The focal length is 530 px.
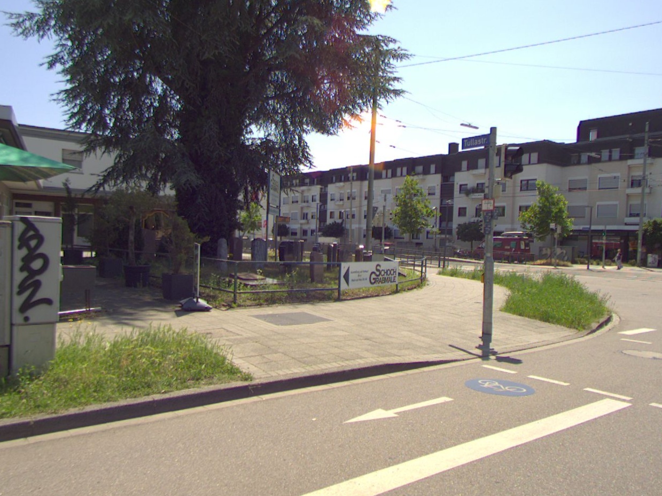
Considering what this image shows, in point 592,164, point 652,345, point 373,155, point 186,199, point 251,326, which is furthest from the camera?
point 592,164

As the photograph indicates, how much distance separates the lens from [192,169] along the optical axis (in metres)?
18.4

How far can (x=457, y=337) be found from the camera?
890cm

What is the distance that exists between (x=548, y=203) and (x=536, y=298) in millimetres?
38560

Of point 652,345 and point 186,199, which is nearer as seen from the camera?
point 652,345

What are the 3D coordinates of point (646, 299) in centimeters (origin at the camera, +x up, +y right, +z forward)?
(-163, 1031, 1823)

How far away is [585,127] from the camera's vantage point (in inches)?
2437

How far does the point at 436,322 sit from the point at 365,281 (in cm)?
297

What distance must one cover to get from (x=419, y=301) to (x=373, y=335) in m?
4.44

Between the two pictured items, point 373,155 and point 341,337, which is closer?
point 341,337

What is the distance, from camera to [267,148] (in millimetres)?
21125

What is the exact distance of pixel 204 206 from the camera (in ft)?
62.3

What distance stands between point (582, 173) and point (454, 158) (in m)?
14.8

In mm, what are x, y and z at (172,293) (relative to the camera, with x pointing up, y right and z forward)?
(-857, -3096, 10136)

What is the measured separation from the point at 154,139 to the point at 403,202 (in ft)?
152

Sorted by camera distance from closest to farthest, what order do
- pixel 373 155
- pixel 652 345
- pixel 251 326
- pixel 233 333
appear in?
pixel 233 333 < pixel 251 326 < pixel 652 345 < pixel 373 155

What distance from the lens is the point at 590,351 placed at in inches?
337

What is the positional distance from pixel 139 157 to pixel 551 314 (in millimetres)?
13142

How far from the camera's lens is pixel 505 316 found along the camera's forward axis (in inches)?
441

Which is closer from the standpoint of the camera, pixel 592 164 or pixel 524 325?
pixel 524 325

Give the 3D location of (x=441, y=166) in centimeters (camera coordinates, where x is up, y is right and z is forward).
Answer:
(1002, 1392, 6909)

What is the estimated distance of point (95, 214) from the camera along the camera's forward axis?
524 inches

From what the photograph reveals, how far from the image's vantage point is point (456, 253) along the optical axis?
1959 inches
